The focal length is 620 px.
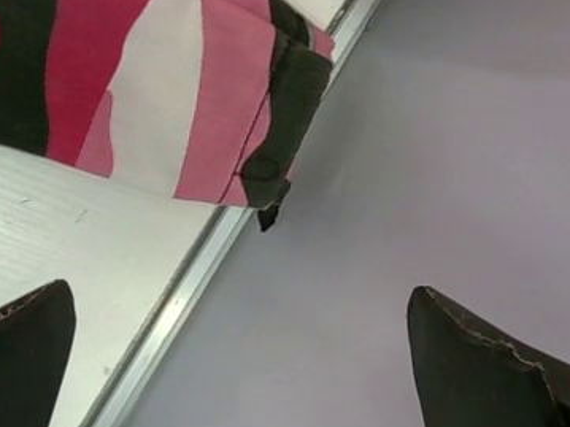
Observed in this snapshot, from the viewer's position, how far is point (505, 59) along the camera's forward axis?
259 mm

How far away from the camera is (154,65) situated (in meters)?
0.237

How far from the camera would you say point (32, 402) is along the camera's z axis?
12.1cm

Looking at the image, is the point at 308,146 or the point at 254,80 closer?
the point at 254,80

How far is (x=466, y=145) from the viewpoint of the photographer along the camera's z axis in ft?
0.843

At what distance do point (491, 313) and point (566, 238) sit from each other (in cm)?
3.6

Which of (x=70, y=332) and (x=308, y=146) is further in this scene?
(x=308, y=146)

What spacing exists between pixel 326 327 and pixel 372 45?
0.148 meters

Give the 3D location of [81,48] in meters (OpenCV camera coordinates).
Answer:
(-0.076, -0.062, 0.230)

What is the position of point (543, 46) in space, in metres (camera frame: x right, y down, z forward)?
(0.103, -0.066, 0.248)

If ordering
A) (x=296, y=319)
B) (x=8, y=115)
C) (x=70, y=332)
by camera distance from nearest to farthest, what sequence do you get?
(x=70, y=332), (x=8, y=115), (x=296, y=319)

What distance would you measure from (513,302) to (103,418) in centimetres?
22.1

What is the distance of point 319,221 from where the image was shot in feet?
0.995

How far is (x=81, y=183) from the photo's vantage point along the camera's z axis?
0.263m

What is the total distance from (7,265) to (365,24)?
20.7 cm

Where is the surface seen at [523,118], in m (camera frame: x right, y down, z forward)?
(0.092, -0.037, 0.241)

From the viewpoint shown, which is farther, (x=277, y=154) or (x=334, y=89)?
(x=334, y=89)

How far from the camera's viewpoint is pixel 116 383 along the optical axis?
1.035 ft

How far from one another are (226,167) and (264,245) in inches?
3.09

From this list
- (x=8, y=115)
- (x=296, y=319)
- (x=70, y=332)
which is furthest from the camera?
(x=296, y=319)

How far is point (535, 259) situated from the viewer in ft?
0.706

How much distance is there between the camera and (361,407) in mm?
248

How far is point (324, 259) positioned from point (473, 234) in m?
0.078
